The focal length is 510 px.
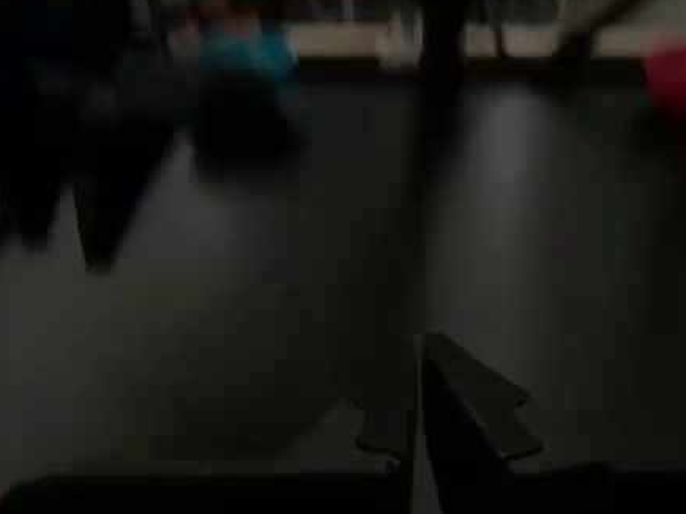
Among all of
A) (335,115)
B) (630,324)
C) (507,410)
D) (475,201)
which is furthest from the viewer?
(335,115)

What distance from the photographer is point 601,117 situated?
530mm

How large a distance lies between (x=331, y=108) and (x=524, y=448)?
567 mm

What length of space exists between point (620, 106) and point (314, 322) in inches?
17.39

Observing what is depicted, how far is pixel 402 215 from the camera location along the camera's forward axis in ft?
1.379

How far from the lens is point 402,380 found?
81 mm

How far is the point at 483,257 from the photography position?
1.221 ft

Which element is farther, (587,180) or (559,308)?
(587,180)

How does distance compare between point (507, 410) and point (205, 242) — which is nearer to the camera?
point (507, 410)

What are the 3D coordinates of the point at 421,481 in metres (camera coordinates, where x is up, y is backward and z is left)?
(-0.110, -0.245, -0.039)

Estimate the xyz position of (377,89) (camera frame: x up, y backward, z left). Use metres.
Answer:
(0.204, -0.624, -0.043)

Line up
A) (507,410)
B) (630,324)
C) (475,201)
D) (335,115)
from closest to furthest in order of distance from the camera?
(507,410) → (630,324) → (475,201) → (335,115)

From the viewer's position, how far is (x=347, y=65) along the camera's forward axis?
68.8 cm

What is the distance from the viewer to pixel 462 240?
38.9 cm

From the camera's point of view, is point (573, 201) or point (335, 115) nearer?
point (573, 201)

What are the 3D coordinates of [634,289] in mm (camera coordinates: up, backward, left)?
(-22, -335, -200)

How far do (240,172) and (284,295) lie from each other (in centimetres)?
18.3

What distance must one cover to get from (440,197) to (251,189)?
16.9cm

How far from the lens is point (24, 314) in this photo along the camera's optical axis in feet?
1.197

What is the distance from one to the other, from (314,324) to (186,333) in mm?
83

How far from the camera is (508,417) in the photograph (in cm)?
6.7

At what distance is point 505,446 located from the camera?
0.195ft

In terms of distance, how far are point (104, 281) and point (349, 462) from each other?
14.62 inches
